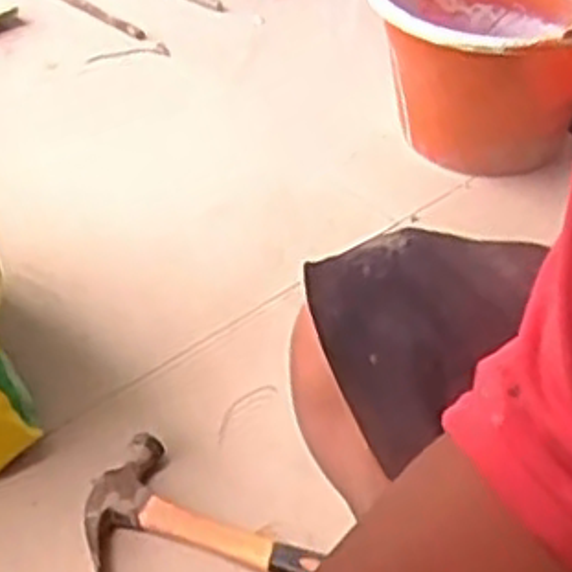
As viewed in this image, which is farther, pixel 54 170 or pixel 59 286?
pixel 54 170

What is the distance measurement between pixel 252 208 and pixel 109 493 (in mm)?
398

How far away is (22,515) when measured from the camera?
84.2cm

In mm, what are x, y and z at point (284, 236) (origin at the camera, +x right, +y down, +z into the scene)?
(-2, -52, 1110)

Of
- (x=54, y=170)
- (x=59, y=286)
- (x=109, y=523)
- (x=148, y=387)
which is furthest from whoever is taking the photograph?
(x=54, y=170)

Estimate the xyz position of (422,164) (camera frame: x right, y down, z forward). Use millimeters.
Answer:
(153, -137, 1192)

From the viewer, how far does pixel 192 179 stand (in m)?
1.169

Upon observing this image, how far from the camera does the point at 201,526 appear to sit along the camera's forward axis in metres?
0.815

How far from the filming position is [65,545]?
82.1 cm

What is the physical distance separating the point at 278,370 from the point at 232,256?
0.198 metres

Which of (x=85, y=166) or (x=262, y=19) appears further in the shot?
(x=262, y=19)

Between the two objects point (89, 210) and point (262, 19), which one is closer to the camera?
point (89, 210)

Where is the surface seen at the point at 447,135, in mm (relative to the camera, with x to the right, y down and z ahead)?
(169, -157, 1100)

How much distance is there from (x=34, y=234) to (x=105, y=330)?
15.2 centimetres

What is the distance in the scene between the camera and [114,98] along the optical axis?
1273 mm

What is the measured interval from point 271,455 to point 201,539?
0.299 ft

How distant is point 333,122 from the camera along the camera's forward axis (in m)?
1.207

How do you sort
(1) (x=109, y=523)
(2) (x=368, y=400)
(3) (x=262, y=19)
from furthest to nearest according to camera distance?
(3) (x=262, y=19) → (1) (x=109, y=523) → (2) (x=368, y=400)

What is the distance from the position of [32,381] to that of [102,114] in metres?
0.424

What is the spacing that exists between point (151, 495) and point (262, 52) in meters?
0.681

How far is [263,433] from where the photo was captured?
2.906 ft

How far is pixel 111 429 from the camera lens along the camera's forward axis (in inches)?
35.20

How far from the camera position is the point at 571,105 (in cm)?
110.2
